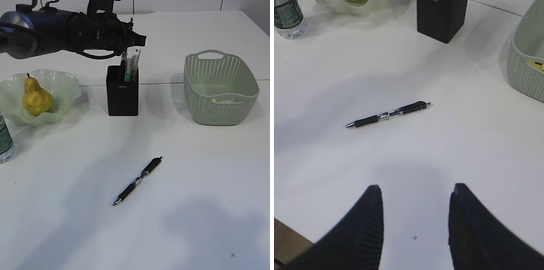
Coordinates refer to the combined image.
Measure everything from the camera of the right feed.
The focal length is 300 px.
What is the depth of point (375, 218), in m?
0.098
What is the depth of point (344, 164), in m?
0.465
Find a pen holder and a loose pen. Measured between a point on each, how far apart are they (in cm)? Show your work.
Pen holder: pixel (442, 15), depth ~ 54.9 cm
Loose pen: pixel (388, 114), depth ~ 50.3 cm
Difference across the image ~ 20.6 cm
Depth difference = 54.9 - 50.3 = 4.6 cm
Total distance = sqrt(difference across the image**2 + depth difference**2) = sqrt(20.6**2 + 4.6**2) = 21.1 cm
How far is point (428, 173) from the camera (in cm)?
45.3
